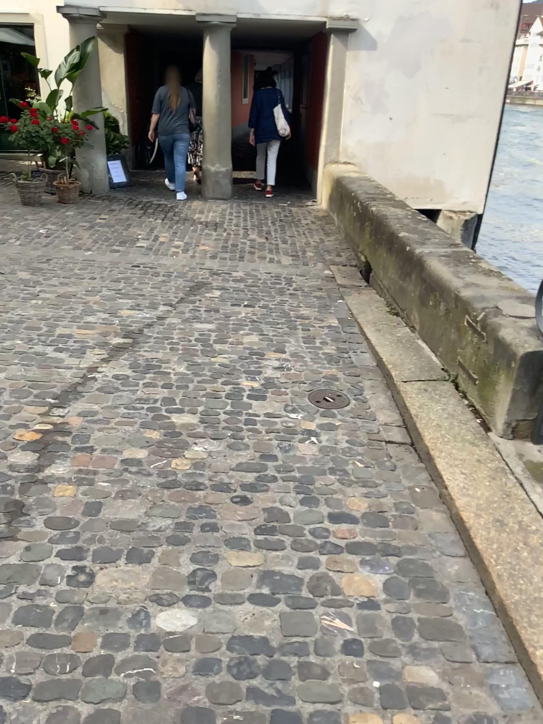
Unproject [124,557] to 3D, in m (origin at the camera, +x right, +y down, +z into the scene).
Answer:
(-0.50, 0.69, 2.05)

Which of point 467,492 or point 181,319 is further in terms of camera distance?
point 181,319

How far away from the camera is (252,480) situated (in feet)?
8.26

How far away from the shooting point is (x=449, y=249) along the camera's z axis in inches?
165

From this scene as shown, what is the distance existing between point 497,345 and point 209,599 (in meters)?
1.73

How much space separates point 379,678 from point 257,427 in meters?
1.42

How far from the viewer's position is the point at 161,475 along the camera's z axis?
2502 mm

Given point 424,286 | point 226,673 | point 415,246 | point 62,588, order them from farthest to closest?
point 415,246, point 424,286, point 62,588, point 226,673

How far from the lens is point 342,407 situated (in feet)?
10.5

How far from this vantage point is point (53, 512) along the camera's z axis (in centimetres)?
223

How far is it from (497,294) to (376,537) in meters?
1.73

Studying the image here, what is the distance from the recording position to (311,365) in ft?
12.0

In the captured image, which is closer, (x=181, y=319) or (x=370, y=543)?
(x=370, y=543)

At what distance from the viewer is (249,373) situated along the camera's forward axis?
3.48 metres

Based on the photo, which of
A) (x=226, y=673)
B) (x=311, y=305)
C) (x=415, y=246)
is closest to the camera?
(x=226, y=673)

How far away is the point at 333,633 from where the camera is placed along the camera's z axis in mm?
1805

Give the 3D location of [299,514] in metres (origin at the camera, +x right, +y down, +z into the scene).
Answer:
(0.11, 0.63, 2.34)

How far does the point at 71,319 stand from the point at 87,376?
91cm

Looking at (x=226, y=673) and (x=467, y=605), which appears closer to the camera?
(x=226, y=673)

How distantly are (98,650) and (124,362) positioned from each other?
1.99m

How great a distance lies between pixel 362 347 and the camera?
3949mm

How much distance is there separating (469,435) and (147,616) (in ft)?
5.53

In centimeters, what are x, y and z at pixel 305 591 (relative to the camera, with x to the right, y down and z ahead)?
(11, 77, 196)
